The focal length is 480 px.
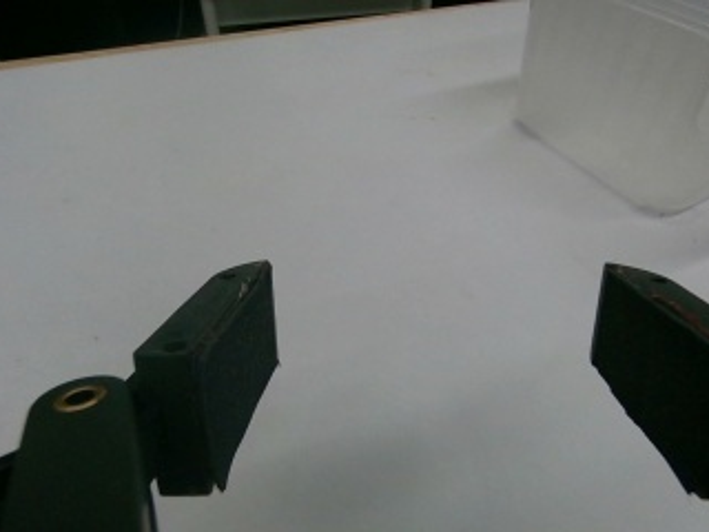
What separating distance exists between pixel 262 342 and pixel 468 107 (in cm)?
28.8

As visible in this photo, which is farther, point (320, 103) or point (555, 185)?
point (320, 103)

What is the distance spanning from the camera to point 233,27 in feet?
5.432

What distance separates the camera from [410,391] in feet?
0.593

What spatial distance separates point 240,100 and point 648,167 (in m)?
0.259

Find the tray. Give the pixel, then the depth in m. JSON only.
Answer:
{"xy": [630, 100], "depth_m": 0.231}

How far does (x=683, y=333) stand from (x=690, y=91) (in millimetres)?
186

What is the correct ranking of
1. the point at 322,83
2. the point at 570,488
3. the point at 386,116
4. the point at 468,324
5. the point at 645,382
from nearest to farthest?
the point at 645,382 < the point at 570,488 < the point at 468,324 < the point at 386,116 < the point at 322,83

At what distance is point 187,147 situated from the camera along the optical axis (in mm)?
297

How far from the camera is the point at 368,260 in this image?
22.9 centimetres

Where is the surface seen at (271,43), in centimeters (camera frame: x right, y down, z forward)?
(-6.9, -18.6, 40.7)

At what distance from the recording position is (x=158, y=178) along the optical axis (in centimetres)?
27.5

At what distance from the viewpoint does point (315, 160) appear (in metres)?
0.287

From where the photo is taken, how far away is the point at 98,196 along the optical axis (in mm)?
265

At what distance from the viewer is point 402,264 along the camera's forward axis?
0.227 metres

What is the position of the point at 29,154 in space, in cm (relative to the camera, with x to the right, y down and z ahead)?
(-18.8, -6.5, 29.2)

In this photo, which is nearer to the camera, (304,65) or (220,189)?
(220,189)

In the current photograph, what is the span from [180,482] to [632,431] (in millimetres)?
160
